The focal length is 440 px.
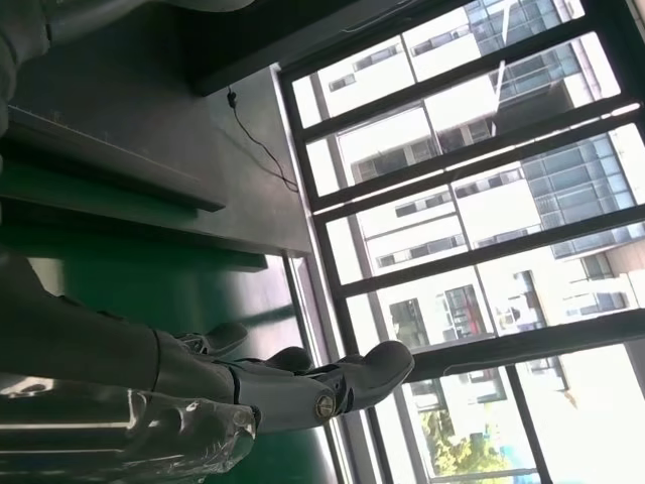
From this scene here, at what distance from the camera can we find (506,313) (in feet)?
8.730

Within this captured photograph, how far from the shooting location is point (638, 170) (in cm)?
246.6

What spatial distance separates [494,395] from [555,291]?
719mm

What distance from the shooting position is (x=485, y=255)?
273.9cm

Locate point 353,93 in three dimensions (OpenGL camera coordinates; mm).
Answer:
(226, 1113, -3285)

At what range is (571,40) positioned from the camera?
2707 mm

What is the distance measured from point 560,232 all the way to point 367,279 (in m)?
1.204

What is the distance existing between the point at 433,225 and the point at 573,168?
2.792ft

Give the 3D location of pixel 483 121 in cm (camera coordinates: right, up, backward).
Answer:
(103.3, 77.7, -286.9)

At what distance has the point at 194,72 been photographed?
545mm

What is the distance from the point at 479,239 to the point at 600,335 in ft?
2.701

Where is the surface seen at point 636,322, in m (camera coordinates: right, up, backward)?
(1.657, -0.426, -2.371)

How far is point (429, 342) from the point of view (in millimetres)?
2820

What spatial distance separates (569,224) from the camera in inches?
101.55

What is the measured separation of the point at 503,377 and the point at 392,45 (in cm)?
238.1

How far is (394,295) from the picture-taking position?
2.958 metres

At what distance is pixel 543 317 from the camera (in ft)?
8.440

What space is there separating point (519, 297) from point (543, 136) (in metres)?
0.978
